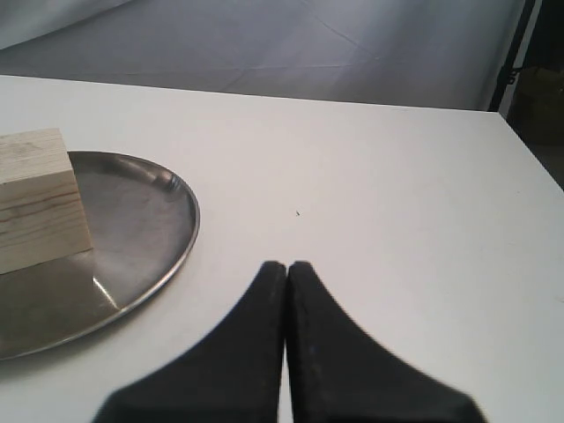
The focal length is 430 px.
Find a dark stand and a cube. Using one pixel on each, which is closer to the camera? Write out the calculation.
Dark stand: at (515, 52), depth ≈ 105.1 cm
Cube: at (35, 198), depth ≈ 32.6 cm
Compare the depths: 32.6 < 105.1
Closer: cube
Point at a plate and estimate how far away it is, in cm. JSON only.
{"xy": [150, 220], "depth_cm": 40.7}
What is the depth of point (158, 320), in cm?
32.1
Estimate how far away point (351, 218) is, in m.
0.434
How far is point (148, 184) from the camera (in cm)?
44.5
